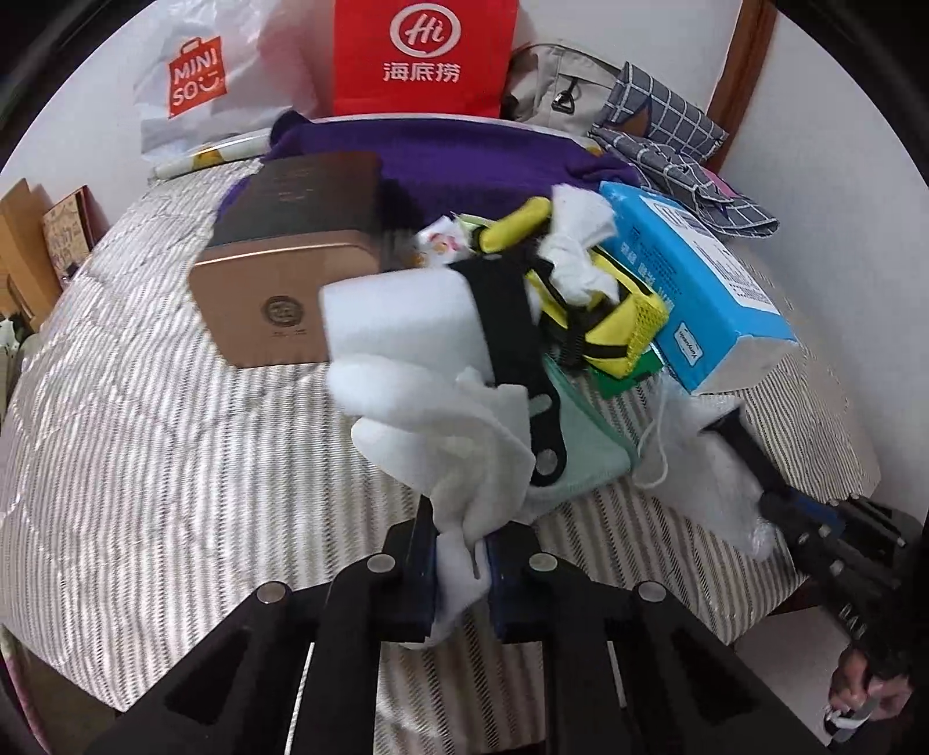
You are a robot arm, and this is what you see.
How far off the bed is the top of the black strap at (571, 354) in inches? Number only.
1.4
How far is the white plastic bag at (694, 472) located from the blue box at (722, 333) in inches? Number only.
2.9
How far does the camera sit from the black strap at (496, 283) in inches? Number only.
4.7
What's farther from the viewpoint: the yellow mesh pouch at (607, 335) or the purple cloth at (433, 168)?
purple cloth
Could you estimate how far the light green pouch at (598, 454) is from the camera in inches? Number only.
5.6
